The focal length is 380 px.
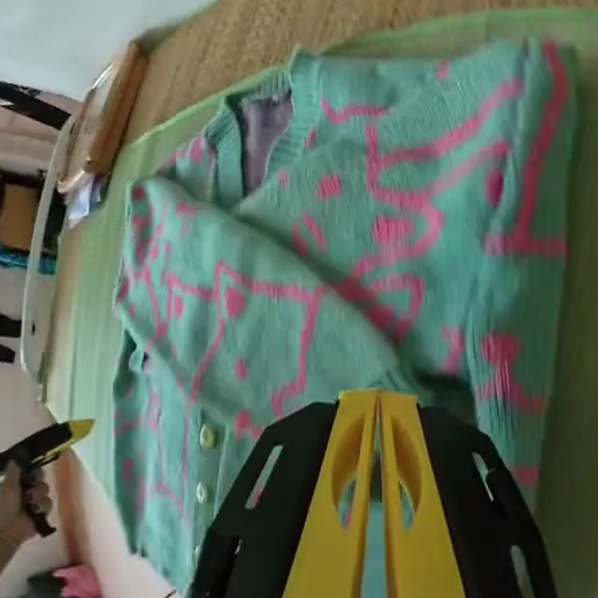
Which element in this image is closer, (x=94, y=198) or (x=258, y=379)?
(x=258, y=379)

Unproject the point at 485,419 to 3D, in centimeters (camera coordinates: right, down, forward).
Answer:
(10.0, 6.2, 17.9)

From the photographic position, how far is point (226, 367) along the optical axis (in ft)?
1.147

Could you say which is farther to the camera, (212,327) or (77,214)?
(77,214)

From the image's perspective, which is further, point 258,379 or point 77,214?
point 77,214

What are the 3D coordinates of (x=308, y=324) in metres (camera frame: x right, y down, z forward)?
(0.007, 0.019, 0.285)

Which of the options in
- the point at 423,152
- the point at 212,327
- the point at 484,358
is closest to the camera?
the point at 484,358

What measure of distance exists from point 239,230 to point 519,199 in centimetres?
25.2

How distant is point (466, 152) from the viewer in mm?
218

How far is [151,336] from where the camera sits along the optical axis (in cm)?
45.2

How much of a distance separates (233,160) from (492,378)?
1.270 feet

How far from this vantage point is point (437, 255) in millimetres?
232

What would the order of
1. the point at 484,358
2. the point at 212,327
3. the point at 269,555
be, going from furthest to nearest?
the point at 212,327
the point at 484,358
the point at 269,555

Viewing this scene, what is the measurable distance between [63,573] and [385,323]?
13.756 feet

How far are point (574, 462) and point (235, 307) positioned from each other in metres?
0.301

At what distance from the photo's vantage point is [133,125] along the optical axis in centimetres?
79.6

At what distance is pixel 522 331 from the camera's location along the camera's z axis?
18.0 cm

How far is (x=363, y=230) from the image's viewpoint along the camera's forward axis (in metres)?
0.286

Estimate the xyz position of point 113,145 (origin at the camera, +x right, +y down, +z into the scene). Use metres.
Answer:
(-0.429, -0.367, 0.821)

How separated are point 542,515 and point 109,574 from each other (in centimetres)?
354.0

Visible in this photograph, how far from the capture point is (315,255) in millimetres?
313

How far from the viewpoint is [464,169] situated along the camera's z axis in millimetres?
216

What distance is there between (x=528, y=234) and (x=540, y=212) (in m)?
0.016
